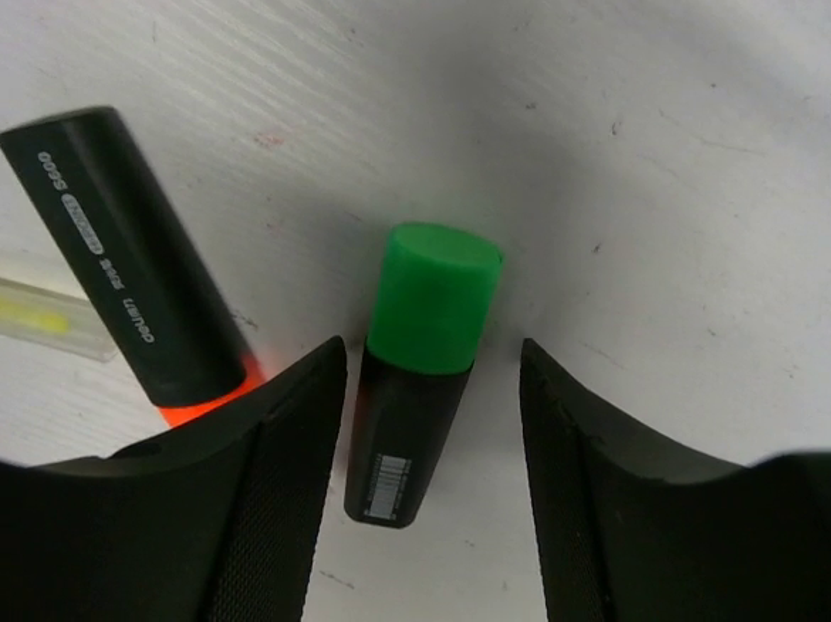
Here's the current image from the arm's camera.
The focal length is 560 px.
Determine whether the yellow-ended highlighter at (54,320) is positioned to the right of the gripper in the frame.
no

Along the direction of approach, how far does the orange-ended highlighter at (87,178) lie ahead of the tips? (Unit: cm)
0.8 cm

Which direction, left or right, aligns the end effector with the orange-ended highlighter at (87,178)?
left

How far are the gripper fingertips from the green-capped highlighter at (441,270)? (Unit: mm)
36 mm

